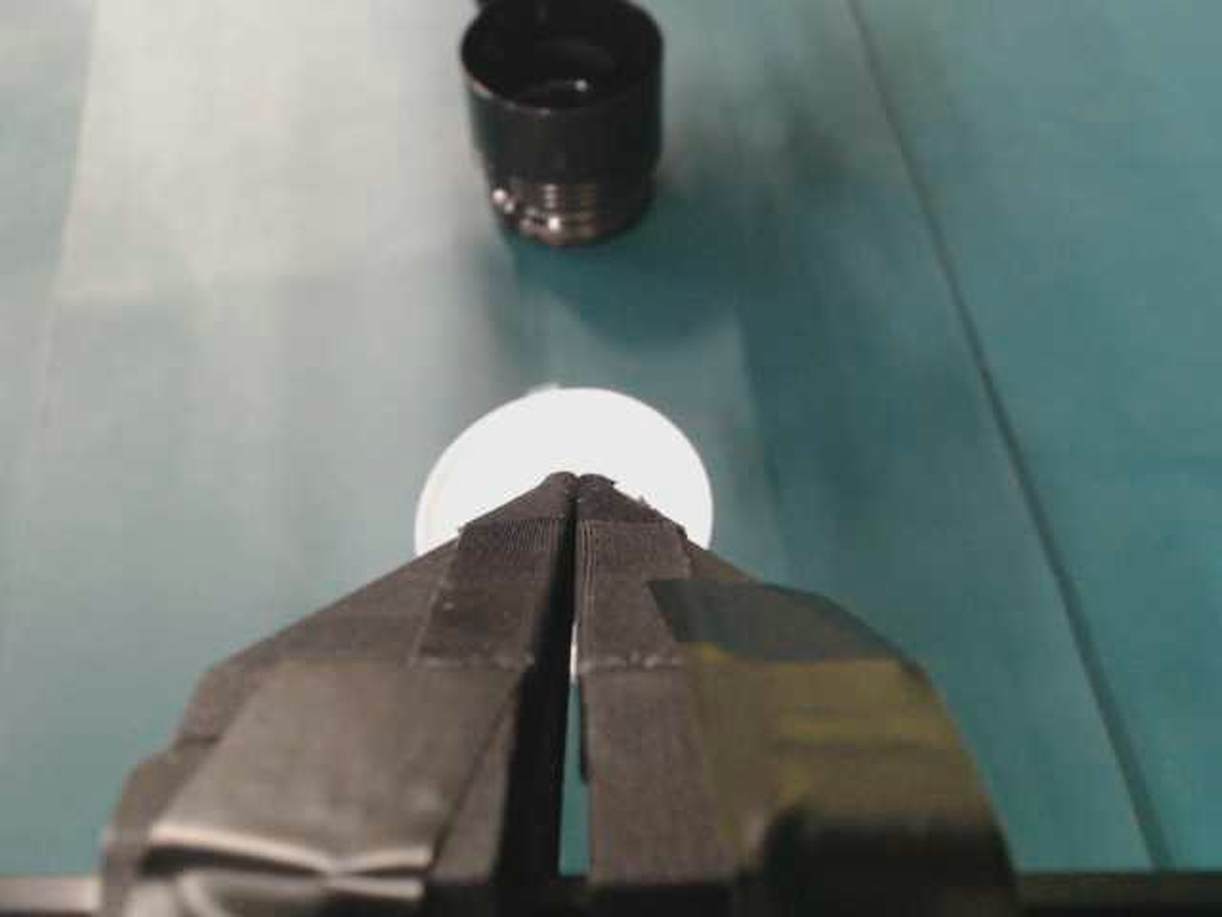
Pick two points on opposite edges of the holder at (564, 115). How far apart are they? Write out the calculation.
True size ≈ 6.7 cm
Opposite edges: (472, 123), (661, 123)
Size in the image = 661 - 472 = 189 px
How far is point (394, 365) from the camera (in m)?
0.435
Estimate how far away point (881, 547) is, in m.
0.383
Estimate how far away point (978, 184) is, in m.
0.464
